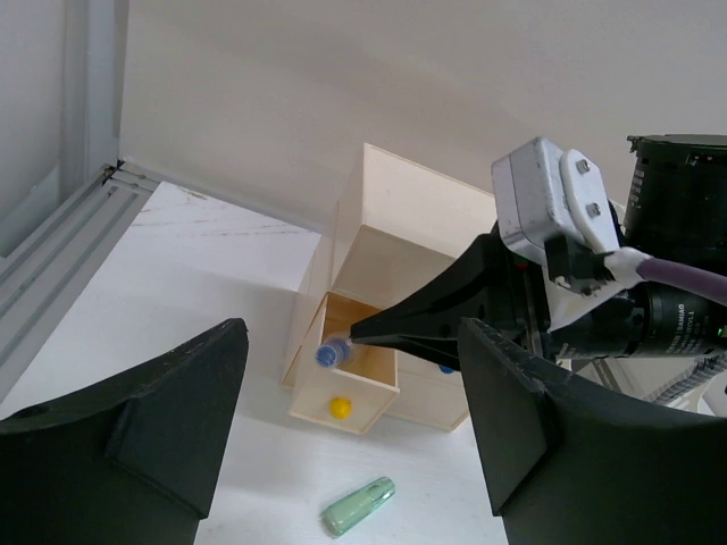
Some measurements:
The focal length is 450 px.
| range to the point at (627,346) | 9 inches |
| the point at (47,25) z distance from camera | 22 inches |
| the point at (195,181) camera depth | 29 inches |
